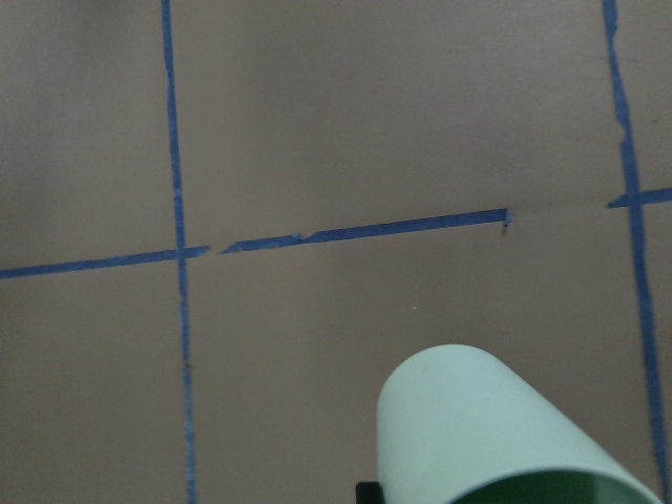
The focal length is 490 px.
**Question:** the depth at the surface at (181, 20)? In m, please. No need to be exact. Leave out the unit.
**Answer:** 0.49

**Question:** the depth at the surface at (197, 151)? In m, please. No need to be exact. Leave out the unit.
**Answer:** 0.48

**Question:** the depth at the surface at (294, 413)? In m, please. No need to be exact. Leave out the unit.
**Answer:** 0.43

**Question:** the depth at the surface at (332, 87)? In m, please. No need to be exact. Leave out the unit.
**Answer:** 0.44

